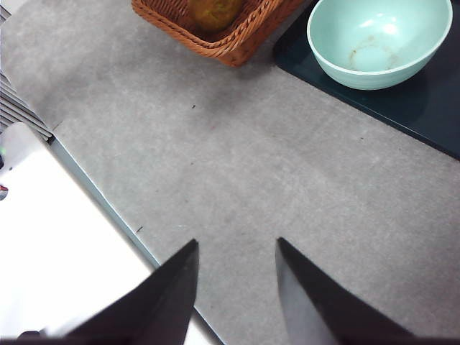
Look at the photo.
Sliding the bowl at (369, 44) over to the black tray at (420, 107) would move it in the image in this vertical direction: down.
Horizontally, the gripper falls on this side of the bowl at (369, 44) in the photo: left
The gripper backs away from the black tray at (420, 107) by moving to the left.
